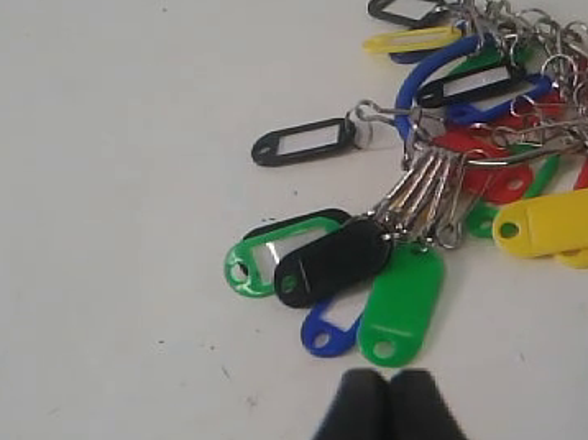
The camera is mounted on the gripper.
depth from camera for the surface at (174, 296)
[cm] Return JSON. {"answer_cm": 31.2}
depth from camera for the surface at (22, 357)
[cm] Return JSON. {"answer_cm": 31.5}
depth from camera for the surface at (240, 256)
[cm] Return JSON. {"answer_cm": 30.0}
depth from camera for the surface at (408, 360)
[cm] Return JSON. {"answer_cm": 26.0}
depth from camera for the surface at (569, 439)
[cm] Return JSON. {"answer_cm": 22.7}
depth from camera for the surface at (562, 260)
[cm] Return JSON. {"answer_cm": 26.5}
